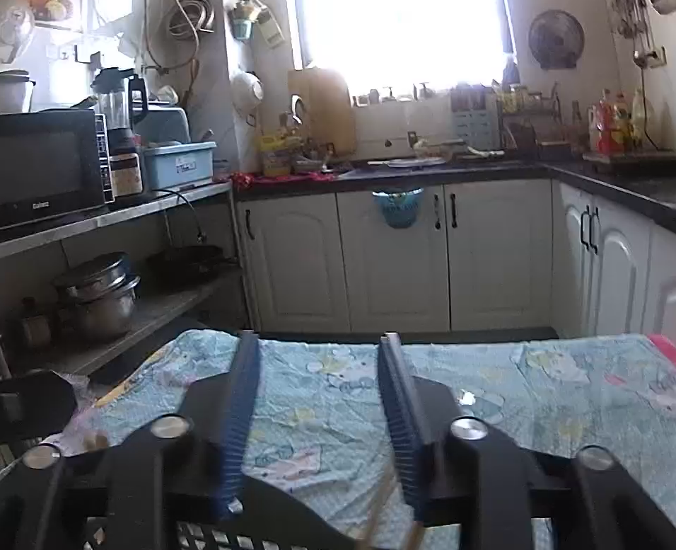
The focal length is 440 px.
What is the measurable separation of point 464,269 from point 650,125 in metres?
1.02

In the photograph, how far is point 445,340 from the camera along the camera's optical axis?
1.68m

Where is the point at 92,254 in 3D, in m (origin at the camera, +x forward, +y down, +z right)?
(1.439, -0.062, -0.914)

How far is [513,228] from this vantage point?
1.52 m

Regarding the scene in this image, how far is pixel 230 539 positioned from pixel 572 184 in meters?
1.32

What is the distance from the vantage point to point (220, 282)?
5.362 feet

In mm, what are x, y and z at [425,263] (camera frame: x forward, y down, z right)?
(1652, -41, 336)

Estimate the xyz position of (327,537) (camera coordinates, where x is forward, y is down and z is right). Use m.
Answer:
(0.179, 0.125, -0.004)

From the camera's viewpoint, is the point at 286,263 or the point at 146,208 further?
the point at 286,263

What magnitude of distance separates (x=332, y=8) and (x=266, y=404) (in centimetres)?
221.0

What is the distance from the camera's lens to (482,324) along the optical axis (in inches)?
66.21

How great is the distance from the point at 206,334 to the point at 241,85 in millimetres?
1621

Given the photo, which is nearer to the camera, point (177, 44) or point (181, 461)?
point (181, 461)

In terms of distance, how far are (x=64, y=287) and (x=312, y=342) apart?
1040mm

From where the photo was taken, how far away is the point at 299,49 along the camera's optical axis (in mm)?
2093

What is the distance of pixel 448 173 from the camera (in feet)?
5.01

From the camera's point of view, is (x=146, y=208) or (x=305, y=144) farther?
(x=305, y=144)

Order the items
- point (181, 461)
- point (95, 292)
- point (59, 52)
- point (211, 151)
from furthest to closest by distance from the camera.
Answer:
point (211, 151), point (59, 52), point (95, 292), point (181, 461)

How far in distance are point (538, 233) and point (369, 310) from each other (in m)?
0.74

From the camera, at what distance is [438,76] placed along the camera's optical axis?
199.9cm

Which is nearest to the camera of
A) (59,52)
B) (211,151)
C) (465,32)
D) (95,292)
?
(95,292)

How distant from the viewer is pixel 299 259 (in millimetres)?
1774

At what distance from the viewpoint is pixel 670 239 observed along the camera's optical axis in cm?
59.4
